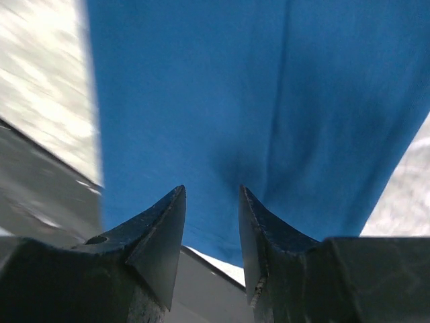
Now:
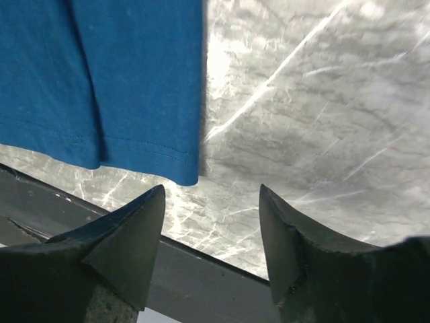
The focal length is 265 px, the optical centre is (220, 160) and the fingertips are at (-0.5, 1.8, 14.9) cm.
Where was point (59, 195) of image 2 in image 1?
[84, 183]
